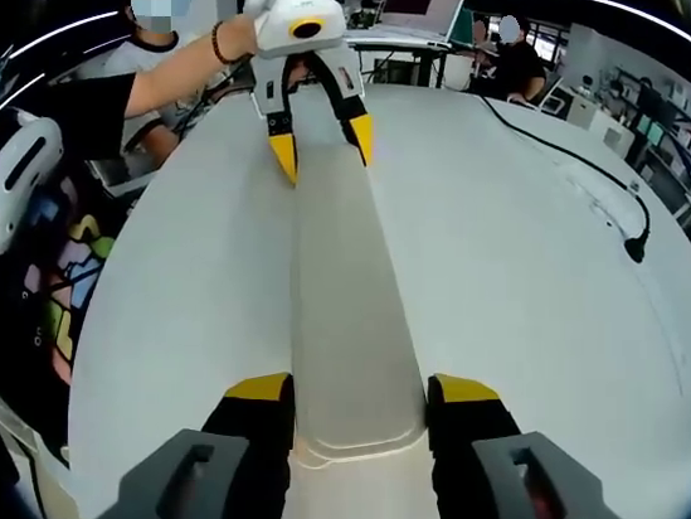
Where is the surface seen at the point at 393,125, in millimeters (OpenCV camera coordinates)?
(65, -190, 337)

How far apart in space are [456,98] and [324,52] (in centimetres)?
41.7

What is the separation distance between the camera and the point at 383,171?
254 millimetres

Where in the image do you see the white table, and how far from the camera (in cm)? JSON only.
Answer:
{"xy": [516, 260], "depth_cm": 18.3}

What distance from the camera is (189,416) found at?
0.111 meters

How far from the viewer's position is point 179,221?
0.689 ft

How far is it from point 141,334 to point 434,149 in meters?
0.350

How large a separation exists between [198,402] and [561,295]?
0.869 feet

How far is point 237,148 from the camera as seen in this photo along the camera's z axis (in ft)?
0.969

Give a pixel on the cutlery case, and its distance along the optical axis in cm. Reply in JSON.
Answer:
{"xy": [341, 297], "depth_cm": 12.6}

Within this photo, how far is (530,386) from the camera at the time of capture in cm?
12.0

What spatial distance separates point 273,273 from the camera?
0.175m

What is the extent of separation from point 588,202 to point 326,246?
0.373 meters

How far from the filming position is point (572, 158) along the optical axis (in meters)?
0.346

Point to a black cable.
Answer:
[593,165]

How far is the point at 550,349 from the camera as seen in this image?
0.436 ft

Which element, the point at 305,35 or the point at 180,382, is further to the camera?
the point at 305,35

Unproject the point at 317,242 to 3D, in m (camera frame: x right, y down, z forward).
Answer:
(-0.015, -0.009, 0.148)

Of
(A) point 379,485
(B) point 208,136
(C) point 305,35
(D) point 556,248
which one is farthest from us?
(B) point 208,136

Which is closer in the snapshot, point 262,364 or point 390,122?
point 262,364
